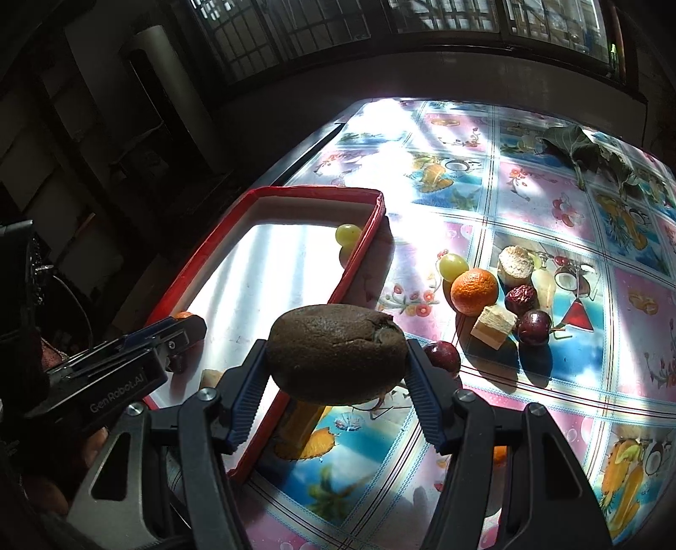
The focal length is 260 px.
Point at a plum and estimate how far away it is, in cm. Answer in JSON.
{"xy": [533, 327], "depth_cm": 13.4}
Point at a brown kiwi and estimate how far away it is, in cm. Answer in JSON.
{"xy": [329, 354], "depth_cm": 9.9}
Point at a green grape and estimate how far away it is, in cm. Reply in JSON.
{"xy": [451, 266], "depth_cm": 19.1}
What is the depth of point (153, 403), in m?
0.19
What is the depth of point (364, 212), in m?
0.28
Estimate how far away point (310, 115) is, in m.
1.34
